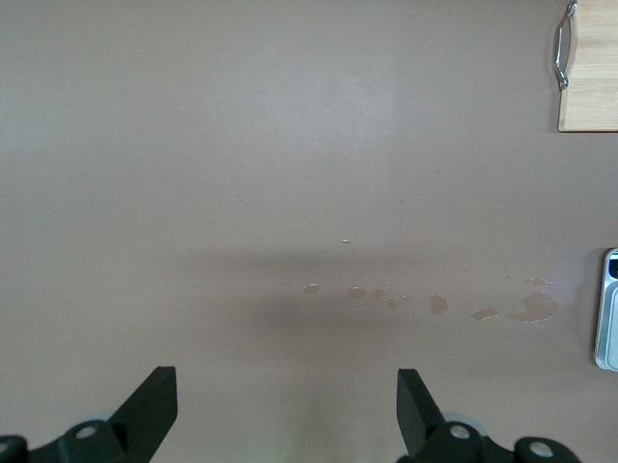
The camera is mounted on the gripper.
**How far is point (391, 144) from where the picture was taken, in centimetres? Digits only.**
57.3

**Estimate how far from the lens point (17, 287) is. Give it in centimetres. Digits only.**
62.6

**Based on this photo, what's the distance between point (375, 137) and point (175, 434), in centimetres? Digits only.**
61.9

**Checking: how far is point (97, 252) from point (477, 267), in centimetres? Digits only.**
62.2

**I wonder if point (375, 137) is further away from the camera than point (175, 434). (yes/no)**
no

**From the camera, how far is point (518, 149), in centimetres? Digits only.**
56.9

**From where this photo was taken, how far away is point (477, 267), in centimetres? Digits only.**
60.3

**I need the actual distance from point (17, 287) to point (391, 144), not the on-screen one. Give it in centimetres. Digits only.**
66.2

